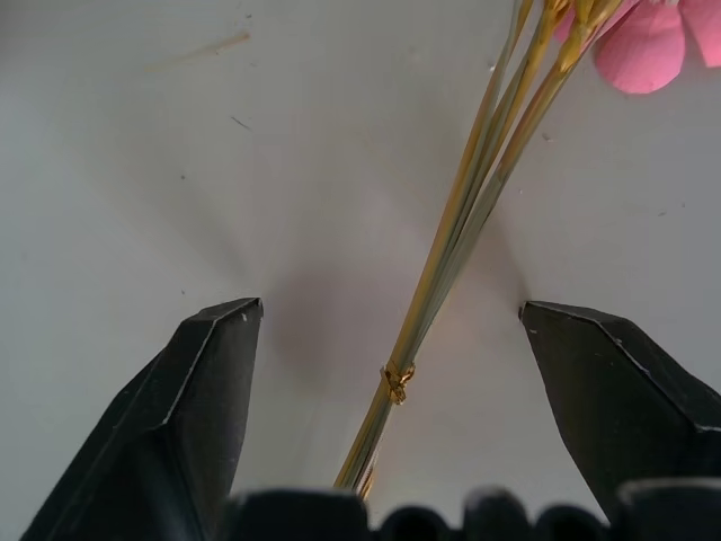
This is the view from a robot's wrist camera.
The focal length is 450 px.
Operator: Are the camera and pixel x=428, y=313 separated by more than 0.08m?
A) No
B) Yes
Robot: B) Yes
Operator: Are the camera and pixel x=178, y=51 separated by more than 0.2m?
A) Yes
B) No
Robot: B) No
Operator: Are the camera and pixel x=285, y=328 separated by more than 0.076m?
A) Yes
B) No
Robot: A) Yes
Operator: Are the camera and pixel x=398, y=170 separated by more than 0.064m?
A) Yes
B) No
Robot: A) Yes
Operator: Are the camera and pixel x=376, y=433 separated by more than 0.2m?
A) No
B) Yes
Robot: A) No
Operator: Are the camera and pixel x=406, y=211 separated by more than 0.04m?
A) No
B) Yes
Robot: B) Yes
